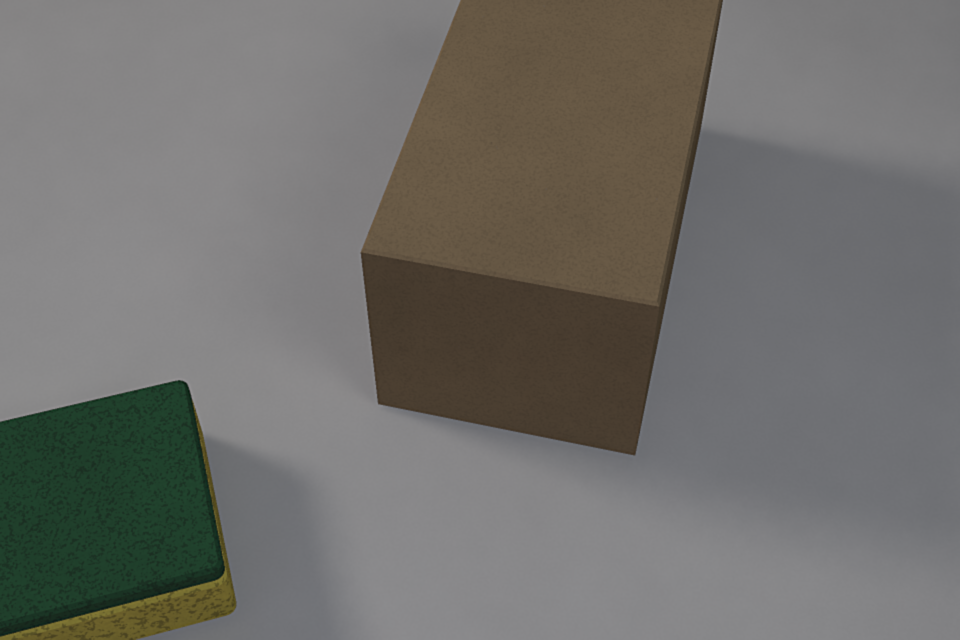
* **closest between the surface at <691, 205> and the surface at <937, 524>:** The surface at <937, 524>.
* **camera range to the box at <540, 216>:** 335 mm.
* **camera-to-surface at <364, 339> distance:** 396 mm.
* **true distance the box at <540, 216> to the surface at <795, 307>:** 108 mm.
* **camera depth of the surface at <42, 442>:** 343 mm.
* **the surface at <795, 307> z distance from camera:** 403 mm.
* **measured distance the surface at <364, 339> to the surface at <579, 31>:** 110 mm.
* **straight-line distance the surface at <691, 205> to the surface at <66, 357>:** 201 mm.
